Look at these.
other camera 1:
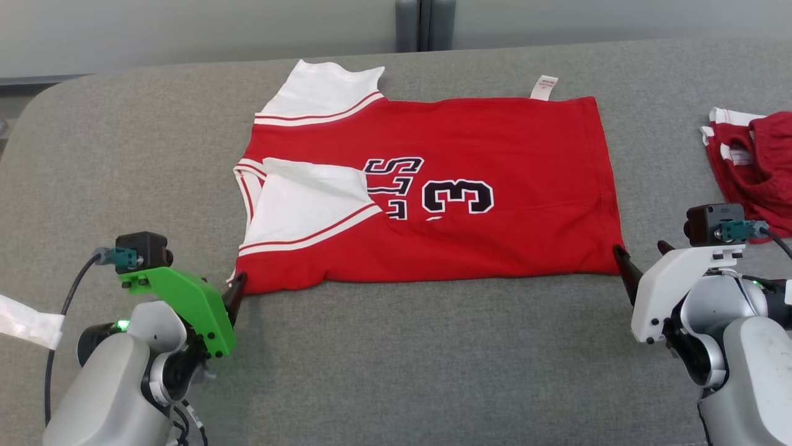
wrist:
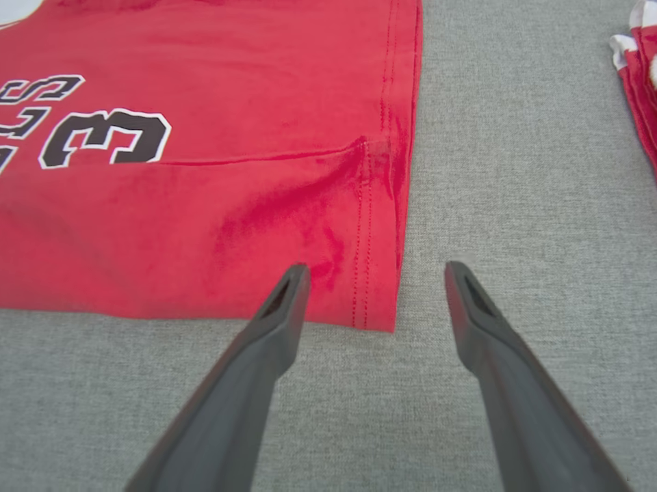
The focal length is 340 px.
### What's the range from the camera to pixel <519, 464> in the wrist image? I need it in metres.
Pixel <519, 464> in the wrist image sits about 0.055 m away.

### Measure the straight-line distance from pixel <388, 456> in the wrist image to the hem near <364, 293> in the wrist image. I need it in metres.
They're about 0.070 m apart.

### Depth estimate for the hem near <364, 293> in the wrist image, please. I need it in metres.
I'd say 0.152 m.

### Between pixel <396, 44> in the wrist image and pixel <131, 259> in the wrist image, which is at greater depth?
My answer is pixel <396, 44> in the wrist image.

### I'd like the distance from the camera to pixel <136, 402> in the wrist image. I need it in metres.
0.163 m.

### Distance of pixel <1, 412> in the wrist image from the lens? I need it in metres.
Its depth is about 0.172 m.

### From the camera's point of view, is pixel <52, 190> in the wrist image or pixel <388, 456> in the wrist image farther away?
Pixel <52, 190> in the wrist image sits farther back.

